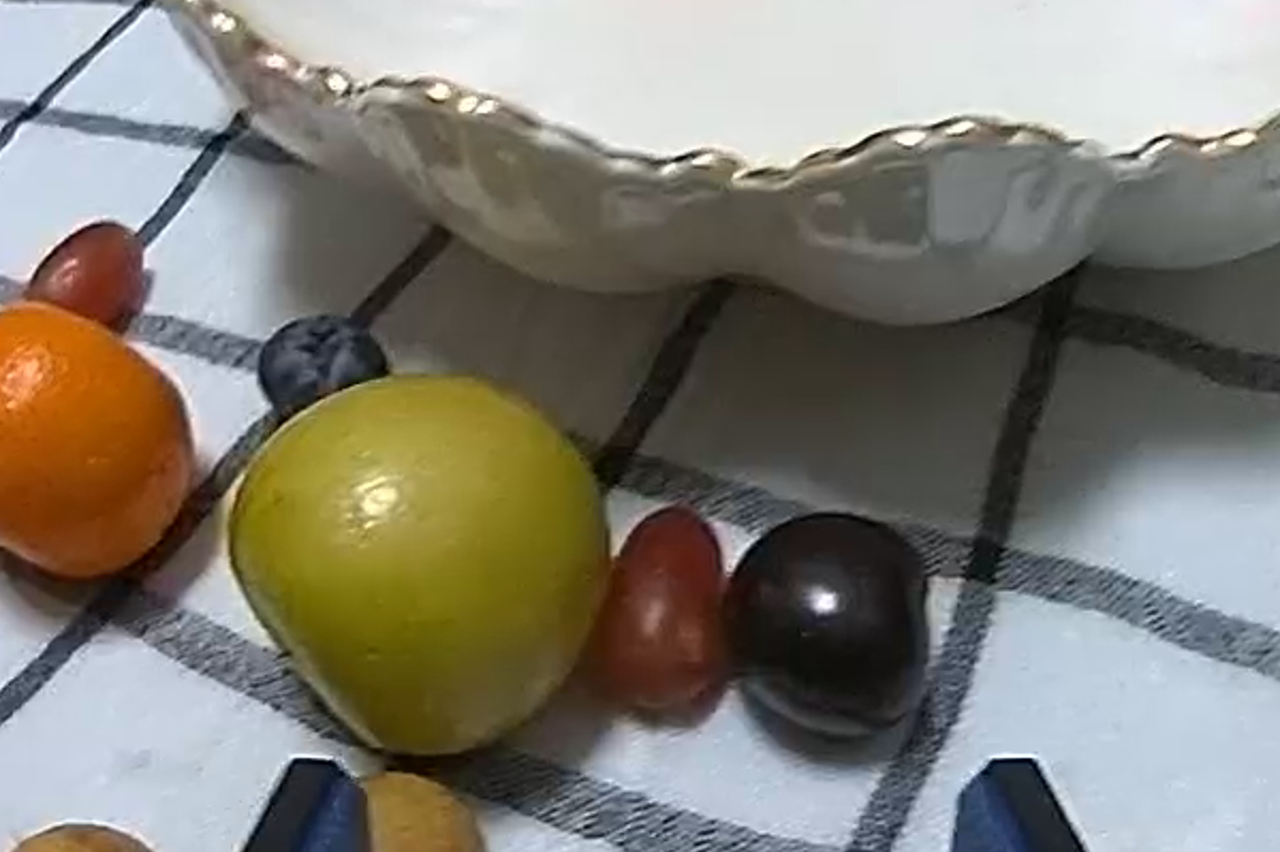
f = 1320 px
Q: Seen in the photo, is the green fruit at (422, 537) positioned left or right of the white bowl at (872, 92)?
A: Left.
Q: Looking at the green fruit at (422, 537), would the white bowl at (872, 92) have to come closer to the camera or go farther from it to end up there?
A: Closer.
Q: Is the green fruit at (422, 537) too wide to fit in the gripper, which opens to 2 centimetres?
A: Yes.
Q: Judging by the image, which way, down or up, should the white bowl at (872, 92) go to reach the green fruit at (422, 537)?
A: Down.
